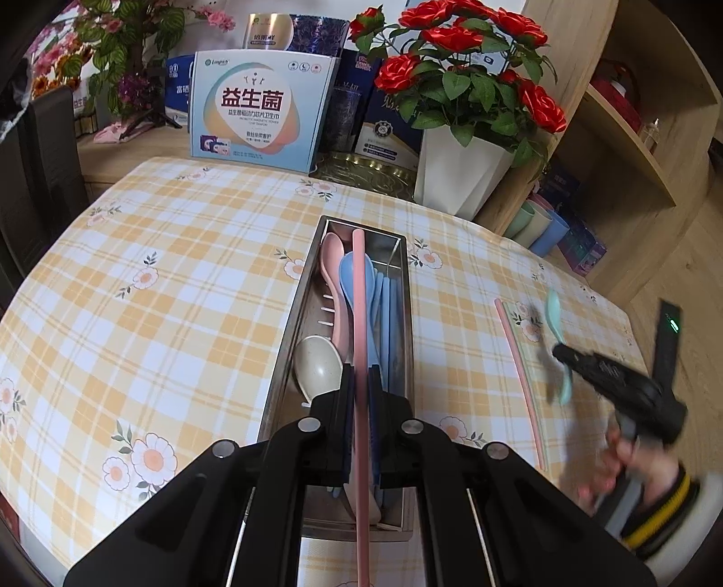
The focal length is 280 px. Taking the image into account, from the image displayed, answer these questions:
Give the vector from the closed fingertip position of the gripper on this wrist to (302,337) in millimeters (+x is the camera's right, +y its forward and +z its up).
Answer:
(-49, 104, 3)

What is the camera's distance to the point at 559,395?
27.1 centimetres

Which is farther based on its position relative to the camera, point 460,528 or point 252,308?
point 252,308

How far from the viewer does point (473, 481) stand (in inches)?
2.47

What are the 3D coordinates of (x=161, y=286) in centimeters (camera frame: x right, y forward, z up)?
(-19.6, 22.4, 1.4)

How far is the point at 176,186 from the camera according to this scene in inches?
13.03

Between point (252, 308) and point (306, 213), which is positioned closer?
point (252, 308)

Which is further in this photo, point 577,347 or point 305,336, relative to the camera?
point 577,347

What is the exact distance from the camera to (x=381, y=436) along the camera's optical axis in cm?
7.9

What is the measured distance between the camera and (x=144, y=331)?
19.1cm

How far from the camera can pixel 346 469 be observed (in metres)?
0.07

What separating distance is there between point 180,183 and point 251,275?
24.2cm

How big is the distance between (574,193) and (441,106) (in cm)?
60.0

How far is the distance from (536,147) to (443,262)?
22.6 cm

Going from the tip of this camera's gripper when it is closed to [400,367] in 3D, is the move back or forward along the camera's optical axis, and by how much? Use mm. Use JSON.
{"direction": "forward", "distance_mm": 75}

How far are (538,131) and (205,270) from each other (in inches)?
20.68

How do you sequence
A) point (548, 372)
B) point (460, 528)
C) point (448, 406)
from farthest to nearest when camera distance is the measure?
point (548, 372) > point (448, 406) > point (460, 528)

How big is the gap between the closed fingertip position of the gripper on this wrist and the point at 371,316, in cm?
12.9

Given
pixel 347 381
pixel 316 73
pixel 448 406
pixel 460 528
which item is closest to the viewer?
pixel 460 528

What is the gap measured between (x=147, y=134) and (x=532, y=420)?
40.04 inches

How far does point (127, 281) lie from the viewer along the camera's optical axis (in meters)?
0.21

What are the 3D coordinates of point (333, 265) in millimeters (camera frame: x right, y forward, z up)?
(-27, 286, 36)

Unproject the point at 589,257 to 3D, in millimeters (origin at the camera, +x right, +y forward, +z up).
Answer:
(617, 555, 115)

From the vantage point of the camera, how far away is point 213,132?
0.42 m

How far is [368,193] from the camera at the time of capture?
440 mm

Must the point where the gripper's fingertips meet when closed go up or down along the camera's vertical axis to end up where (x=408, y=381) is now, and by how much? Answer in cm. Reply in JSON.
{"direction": "down", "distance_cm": 2.4}

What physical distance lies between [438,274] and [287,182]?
0.27 m
